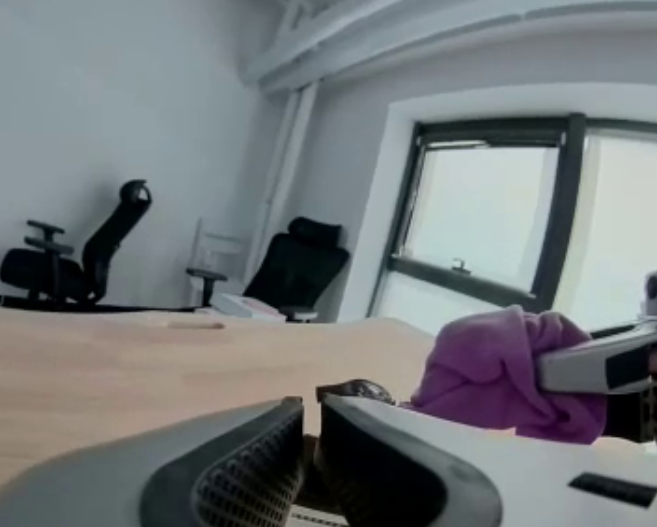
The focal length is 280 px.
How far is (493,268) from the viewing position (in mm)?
1330

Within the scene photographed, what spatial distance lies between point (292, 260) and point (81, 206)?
1.43 metres

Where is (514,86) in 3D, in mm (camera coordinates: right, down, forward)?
(813, -752, 987)

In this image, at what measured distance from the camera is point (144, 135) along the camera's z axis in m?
1.58

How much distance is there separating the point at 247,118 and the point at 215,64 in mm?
485

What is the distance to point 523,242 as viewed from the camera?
1224 mm

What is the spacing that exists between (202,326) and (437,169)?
1568mm

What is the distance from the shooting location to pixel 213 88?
1.79 meters

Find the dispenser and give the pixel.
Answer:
(351, 395)

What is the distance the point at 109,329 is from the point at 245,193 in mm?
1932

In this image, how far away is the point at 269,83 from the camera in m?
1.94

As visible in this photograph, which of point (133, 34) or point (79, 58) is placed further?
point (133, 34)

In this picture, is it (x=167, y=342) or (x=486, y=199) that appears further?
(x=486, y=199)

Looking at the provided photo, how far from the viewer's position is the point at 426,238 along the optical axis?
162.9cm

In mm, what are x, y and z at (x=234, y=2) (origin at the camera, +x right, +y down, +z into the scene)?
(-712, -2076, 1674)

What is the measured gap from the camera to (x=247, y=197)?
217.8 cm

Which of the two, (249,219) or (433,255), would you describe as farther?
(249,219)

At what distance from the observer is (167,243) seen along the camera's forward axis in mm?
1855
